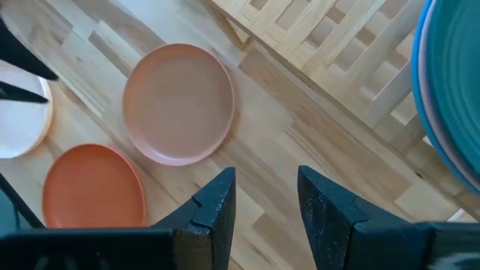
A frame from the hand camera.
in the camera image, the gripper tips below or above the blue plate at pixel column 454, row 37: below
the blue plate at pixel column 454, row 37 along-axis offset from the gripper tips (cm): 4.5
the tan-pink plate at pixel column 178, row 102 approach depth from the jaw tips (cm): 28.5
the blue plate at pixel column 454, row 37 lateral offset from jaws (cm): right 10.3
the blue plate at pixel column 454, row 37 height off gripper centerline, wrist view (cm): up 6.0
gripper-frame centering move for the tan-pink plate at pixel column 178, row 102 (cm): left 11.6, down 3.0
